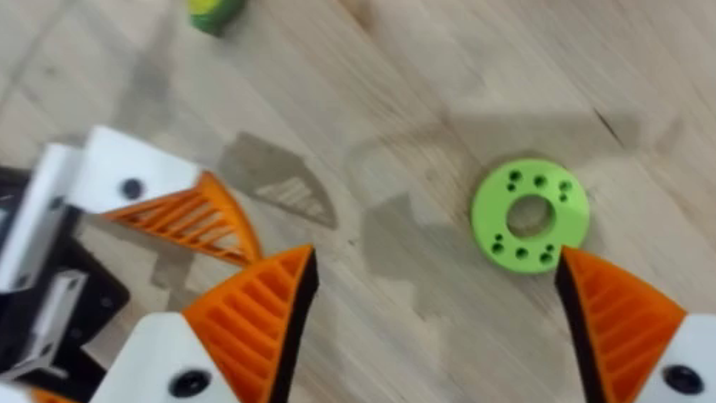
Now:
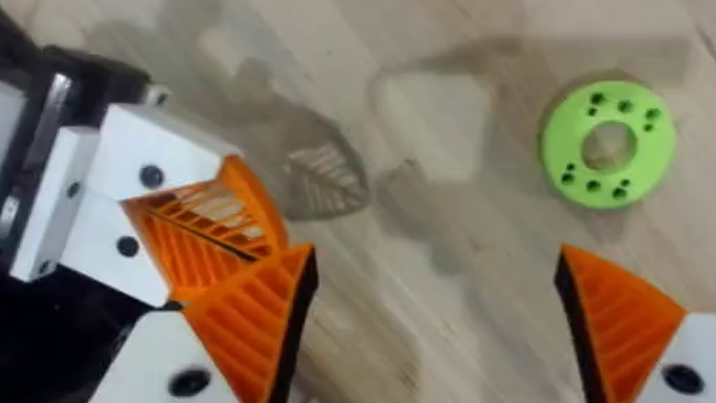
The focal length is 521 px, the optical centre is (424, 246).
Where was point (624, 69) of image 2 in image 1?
[536, 148]
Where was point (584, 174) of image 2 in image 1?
[511, 243]
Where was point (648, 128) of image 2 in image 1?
[563, 198]
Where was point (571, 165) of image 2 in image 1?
[499, 236]
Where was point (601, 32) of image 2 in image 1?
[512, 118]
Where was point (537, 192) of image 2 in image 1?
[472, 263]
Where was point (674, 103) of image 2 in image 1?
[581, 176]
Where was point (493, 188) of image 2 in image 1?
[432, 262]
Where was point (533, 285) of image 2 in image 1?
[479, 350]
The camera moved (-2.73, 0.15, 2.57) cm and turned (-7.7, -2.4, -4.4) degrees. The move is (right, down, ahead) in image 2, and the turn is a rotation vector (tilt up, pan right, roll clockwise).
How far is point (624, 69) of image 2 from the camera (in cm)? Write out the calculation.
In image 1: (536, 148)
Lens distortion: small
With the camera's turn undone = (536, 148) rotated by (7.7, 2.4, 4.4) degrees = (574, 82)
Shift in x = 574 - 624 = -50 px
Pixels from centre = 574 - 424 = 150 px
Depth = (focal length * move right - pixels from centre * move ahead) / shift = (521 * (-2.73) - 150 * 2.57) / (-50) = (-1422.33 - 385.5) / (-50) = -1807.83 / (-50) = 36.2 cm
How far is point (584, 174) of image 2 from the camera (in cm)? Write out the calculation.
In image 1: (511, 243)
Lens distortion: small
With the camera's turn undone = (511, 243) rotated by (7.7, 2.4, 4.4) degrees = (537, 180)
Shift in x = 537 - 584 = -47 px
Pixels from centre = 537 - 424 = 113 px
Depth = (focal length * move right - pixels from centre * move ahead) / shift = (521 * (-2.73) - 113 * 2.57) / (-47) = (-1422.33 - 290.41) / (-47) = -1712.74 / (-47) = 36.4 cm
